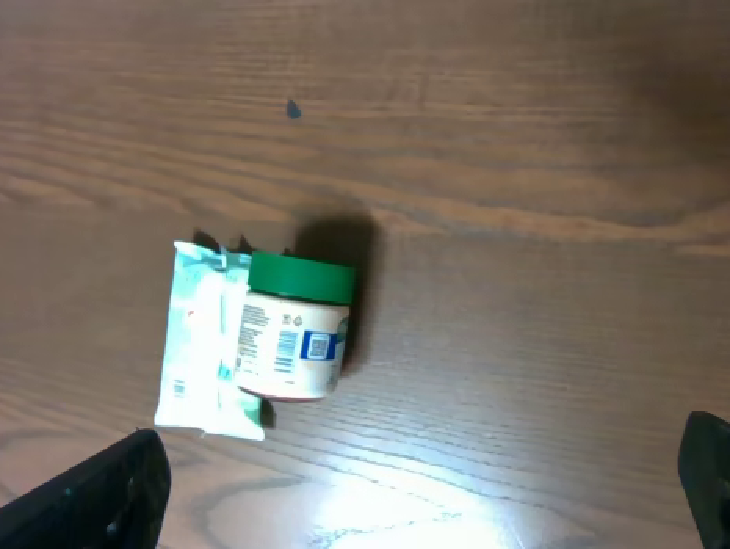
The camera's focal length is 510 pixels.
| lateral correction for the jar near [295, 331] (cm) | left: 7 |
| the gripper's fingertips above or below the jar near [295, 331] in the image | below |
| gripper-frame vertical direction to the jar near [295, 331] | down |
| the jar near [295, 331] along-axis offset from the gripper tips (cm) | 18 |
